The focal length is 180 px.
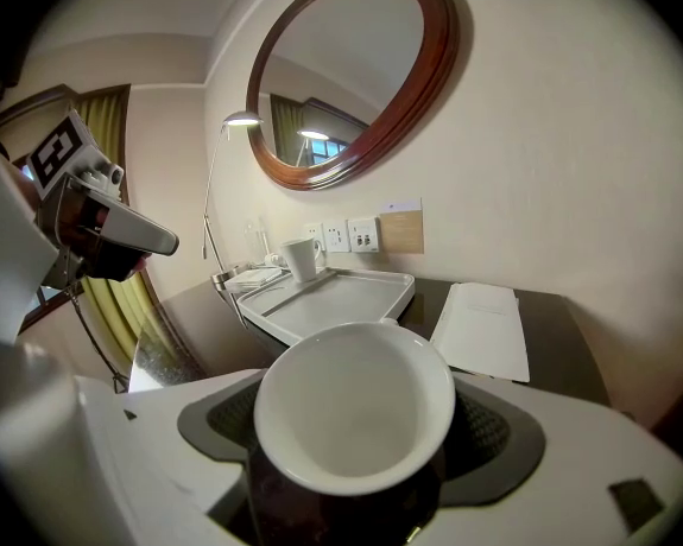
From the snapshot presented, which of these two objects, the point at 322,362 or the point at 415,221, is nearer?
the point at 322,362

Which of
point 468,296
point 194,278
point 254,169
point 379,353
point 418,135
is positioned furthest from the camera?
point 194,278

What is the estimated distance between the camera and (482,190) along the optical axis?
0.827 ft

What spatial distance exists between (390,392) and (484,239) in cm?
33.1

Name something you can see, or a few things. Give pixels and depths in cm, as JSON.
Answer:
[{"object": "cup", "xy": [355, 405], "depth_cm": 9.0}]

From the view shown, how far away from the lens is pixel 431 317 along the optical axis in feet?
0.787

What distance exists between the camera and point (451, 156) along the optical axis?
266 millimetres

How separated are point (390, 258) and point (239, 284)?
466 mm

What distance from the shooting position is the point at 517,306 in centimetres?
20.1

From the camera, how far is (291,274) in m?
0.473

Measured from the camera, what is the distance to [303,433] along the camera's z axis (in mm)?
73

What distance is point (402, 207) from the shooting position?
0.366 meters

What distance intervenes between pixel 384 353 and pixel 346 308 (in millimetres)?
191

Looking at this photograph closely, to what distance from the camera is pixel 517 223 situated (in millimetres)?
228

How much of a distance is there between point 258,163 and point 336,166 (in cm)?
41.0

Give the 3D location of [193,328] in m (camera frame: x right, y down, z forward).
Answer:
(-0.341, 0.121, 0.337)

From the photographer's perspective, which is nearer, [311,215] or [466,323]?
[466,323]

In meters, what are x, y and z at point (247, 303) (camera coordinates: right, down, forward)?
(-0.204, 0.064, 0.363)
